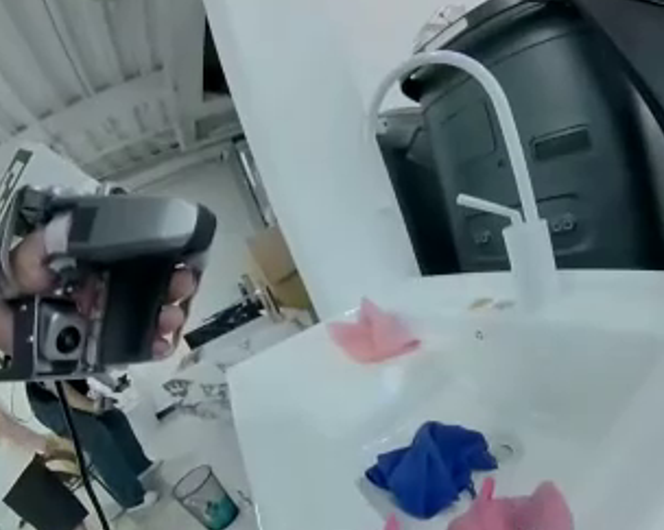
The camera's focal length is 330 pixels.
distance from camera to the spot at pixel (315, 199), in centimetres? It's 76 cm away.
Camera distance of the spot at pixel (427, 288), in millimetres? About 670 mm.
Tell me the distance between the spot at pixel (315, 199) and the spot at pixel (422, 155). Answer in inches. approx 23 in
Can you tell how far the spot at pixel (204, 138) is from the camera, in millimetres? About 3678 mm from the camera.
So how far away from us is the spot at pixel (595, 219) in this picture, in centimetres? Somewhere near 52 cm.
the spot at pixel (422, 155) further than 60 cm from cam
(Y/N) Y.
